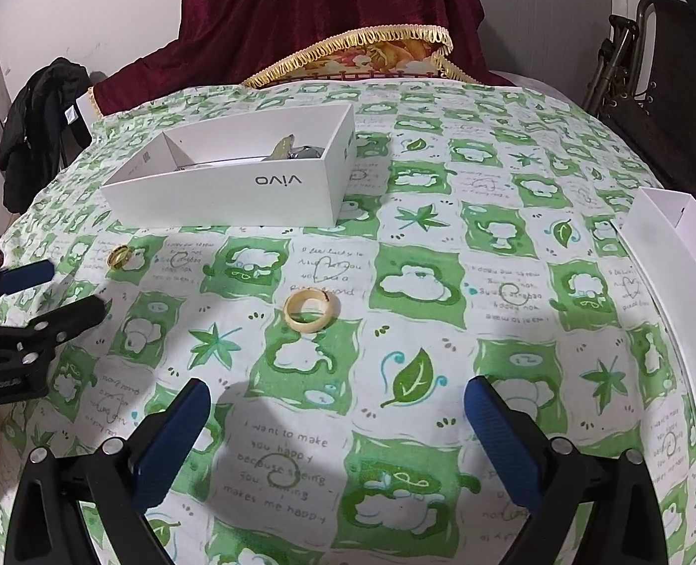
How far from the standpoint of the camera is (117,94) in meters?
0.398

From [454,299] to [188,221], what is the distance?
17.6 centimetres

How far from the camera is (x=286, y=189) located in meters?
0.160

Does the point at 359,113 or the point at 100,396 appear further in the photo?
the point at 359,113

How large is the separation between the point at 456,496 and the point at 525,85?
67.9 centimetres

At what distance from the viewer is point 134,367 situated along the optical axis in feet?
0.407

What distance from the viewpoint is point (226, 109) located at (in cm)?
36.3

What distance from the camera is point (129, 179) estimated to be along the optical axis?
0.661 ft

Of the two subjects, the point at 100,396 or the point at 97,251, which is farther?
the point at 97,251

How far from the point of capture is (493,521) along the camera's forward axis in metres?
0.074

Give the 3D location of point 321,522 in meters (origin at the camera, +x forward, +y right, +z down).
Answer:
(0.080, -0.008, 0.082)

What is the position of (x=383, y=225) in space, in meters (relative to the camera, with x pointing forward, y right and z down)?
(0.173, 0.021, -0.033)

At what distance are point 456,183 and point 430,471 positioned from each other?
0.176 m

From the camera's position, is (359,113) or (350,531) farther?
(359,113)

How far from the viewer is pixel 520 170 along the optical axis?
0.205 metres

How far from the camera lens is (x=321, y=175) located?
0.151 meters

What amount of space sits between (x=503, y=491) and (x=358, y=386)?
72 mm

